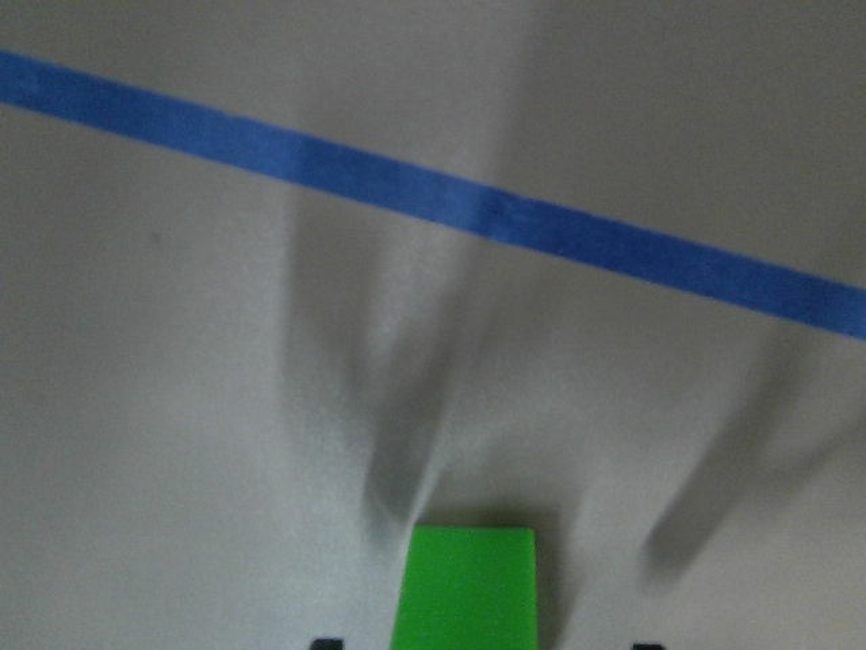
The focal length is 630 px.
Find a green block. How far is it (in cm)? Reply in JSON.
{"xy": [467, 596], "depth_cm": 13.8}
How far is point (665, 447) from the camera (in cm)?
14.0
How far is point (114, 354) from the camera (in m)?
0.15
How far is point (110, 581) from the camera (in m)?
0.19
